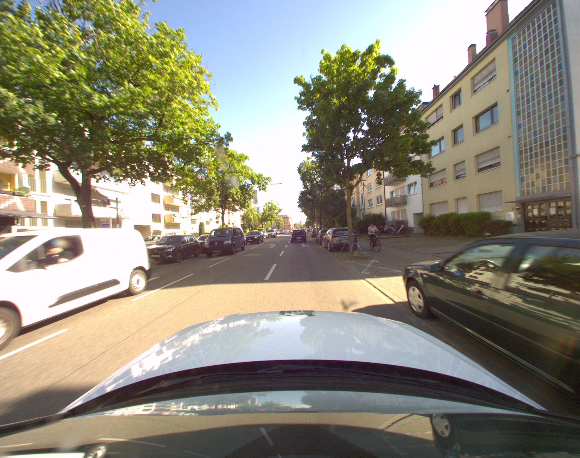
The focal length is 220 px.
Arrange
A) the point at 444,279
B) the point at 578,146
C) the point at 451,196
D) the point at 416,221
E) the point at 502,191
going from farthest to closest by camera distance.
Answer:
1. the point at 416,221
2. the point at 451,196
3. the point at 502,191
4. the point at 578,146
5. the point at 444,279

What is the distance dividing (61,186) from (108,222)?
5.18 meters

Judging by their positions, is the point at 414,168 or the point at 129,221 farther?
the point at 129,221

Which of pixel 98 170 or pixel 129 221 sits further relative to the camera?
pixel 129 221

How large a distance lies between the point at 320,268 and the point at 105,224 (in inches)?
960

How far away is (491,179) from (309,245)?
44.5 feet

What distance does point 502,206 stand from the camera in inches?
538

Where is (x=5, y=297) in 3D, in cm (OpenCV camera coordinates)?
(-415, 99, 312)

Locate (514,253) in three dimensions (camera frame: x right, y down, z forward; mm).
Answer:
(2120, 248, 2089)

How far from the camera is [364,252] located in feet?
40.9

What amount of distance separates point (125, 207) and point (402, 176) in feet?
92.4

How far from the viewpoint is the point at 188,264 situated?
11.8m

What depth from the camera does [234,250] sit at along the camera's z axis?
14899 mm

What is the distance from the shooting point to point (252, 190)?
21.7m

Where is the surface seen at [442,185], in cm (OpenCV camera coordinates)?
(1298, -367, 1893)

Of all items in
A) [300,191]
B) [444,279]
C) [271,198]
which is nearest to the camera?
[444,279]

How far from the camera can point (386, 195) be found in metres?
31.1

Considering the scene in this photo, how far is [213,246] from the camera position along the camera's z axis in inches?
562

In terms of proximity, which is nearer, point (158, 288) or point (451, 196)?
point (158, 288)

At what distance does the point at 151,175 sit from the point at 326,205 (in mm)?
19610

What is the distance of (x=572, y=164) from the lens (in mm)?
10050

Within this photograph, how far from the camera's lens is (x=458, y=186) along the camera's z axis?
17111 millimetres

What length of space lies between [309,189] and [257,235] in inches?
328
